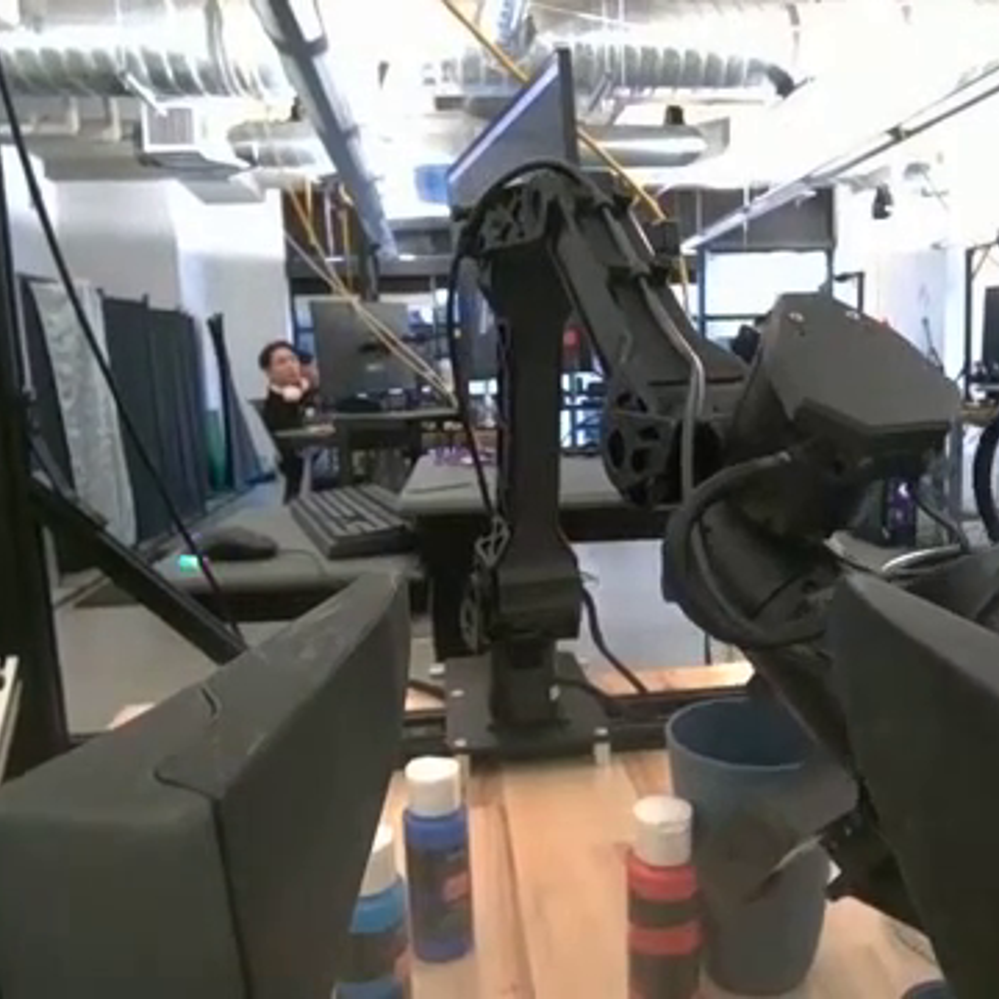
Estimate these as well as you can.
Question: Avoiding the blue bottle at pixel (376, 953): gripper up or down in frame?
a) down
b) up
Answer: b)

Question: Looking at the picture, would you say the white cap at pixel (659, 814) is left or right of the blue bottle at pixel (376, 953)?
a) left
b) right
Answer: b)

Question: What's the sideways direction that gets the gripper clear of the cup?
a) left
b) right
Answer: a)

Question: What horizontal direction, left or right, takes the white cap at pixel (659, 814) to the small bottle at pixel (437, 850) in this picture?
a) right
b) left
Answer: b)

